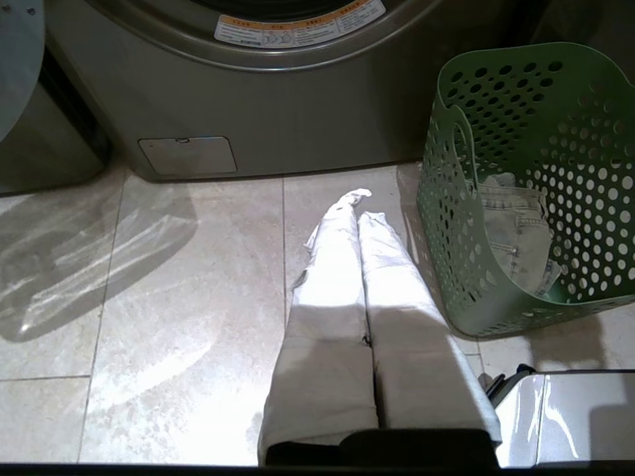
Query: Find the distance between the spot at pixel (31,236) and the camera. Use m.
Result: 0.848 metres
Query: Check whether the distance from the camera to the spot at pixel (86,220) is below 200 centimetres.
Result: Yes
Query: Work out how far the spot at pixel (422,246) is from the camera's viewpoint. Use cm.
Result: 84.1 centimetres
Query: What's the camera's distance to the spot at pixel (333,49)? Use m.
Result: 0.648 metres
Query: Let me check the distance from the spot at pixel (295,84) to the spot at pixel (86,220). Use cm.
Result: 51.5 centimetres
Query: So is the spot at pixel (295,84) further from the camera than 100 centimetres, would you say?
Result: No
